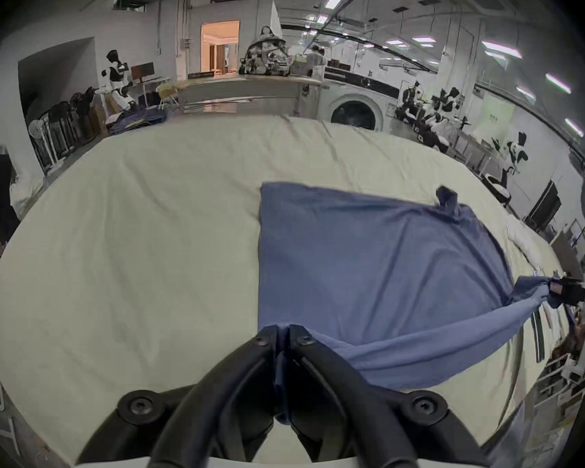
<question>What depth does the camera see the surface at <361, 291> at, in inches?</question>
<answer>9.5 inches, roughly.</answer>
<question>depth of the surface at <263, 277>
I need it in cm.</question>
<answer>Estimated at 23.3 centimeters.</answer>
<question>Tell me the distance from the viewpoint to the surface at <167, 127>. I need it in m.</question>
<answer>That's 0.545 meters.</answer>
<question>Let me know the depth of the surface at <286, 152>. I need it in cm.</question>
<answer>Approximately 47.6 centimeters.</answer>
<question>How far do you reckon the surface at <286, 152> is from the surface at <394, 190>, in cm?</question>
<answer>Roughly 28.8 centimeters in a straight line.</answer>
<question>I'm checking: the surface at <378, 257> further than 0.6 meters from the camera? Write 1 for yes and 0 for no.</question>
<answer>0</answer>
